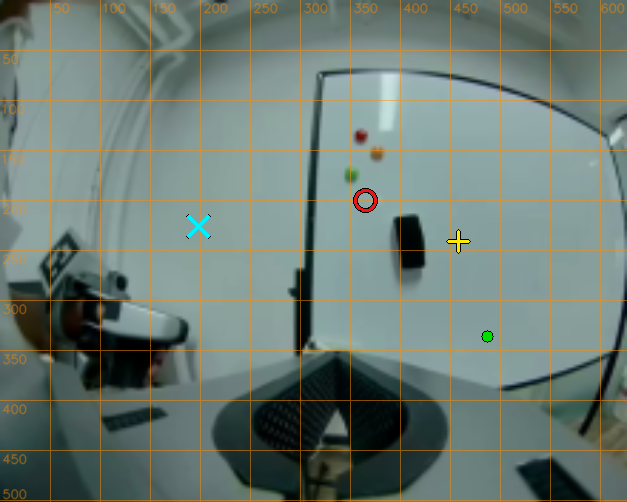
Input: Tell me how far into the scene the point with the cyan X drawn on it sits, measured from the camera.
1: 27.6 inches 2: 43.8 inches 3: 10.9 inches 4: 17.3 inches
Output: 2
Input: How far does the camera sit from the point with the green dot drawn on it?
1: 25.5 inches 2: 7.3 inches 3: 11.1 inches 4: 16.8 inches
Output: 3
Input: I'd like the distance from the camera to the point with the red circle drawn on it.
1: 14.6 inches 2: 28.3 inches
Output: 1
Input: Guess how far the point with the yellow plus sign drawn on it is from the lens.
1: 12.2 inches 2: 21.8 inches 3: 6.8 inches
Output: 1
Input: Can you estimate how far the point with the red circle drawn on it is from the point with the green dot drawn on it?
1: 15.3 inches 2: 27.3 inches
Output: 1
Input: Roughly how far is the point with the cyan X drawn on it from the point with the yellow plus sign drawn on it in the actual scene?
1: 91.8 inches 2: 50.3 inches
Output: 2
